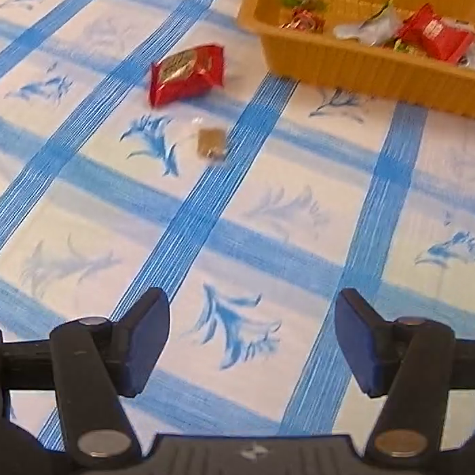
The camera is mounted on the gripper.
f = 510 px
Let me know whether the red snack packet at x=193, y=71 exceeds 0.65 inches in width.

Yes

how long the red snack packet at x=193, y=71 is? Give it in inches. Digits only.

2.5

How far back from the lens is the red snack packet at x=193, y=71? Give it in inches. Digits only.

15.3

